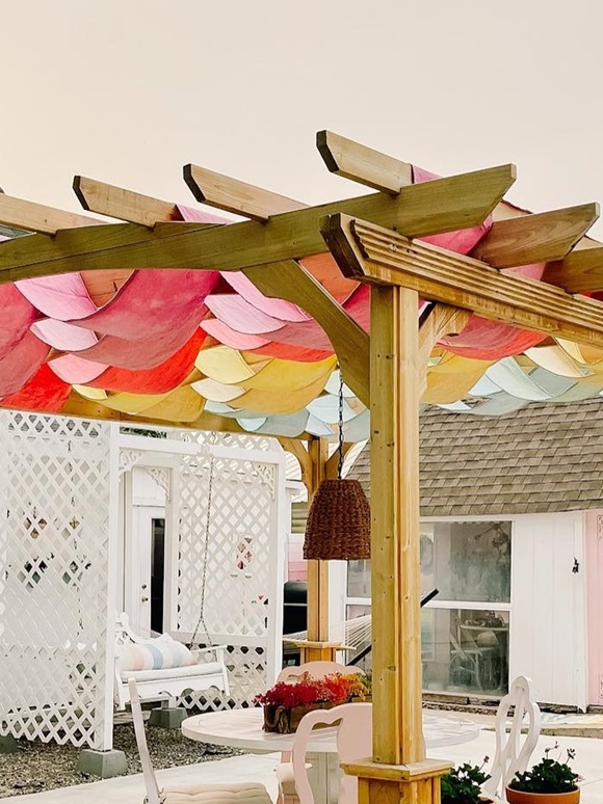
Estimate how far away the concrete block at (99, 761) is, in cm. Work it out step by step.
Edges: (76, 765), (128, 764)
Physical span ≈ 36.8 cm
Apparent span = √((128 - 76)² + (765 - 764)²) = 52 px
Focal length ≈ 1190 px
Distance = focal length × physical span / apparent span = 1190 × 36.8 / 52 = 842.2 cm
